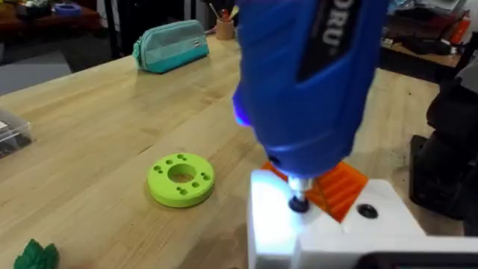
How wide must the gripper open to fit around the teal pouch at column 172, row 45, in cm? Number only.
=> 9.8
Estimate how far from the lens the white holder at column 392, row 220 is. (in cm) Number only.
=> 8.6
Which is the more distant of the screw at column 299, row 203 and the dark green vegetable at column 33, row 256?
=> dark green vegetable
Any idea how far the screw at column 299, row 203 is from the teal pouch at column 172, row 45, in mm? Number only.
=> 618
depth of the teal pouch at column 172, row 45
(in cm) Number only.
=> 63.9
